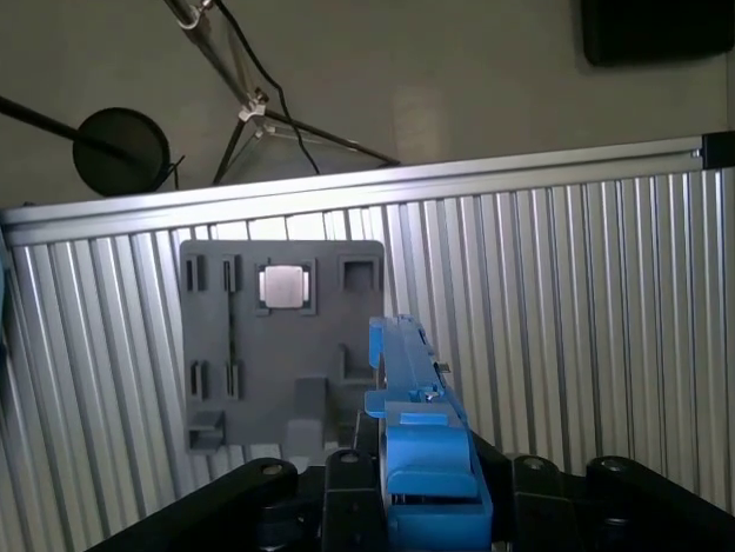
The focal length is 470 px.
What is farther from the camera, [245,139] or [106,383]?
[245,139]

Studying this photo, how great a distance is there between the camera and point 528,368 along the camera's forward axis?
1.703ft

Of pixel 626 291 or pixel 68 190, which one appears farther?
pixel 68 190

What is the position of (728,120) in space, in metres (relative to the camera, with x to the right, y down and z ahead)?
(1.070, -0.460, 1.368)

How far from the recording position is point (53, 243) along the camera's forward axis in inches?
18.35

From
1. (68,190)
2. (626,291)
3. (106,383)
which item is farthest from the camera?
(68,190)

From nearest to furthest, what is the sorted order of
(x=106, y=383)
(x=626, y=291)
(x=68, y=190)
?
(x=106, y=383) < (x=626, y=291) < (x=68, y=190)

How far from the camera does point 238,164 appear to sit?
48.48 inches

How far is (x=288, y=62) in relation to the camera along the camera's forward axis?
1.265m

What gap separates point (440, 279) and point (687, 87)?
1.326m

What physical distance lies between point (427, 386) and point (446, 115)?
1278 mm

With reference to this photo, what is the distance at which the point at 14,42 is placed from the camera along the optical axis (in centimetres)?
121.2

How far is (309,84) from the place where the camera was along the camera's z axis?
127.1cm

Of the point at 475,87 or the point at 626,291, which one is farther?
the point at 475,87

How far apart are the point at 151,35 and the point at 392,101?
2.179 ft

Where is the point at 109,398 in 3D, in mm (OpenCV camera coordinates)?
(-265, 126, 474)

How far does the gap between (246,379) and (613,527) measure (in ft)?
1.368

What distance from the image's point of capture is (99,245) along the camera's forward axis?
47.0cm

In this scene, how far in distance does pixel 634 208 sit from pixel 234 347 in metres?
0.462

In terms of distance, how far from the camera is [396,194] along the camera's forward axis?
49.2cm

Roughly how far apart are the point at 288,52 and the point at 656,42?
1022mm

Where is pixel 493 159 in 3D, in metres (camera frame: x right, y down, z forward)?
(0.134, -0.124, 0.496)

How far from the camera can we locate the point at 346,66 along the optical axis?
1.281 metres
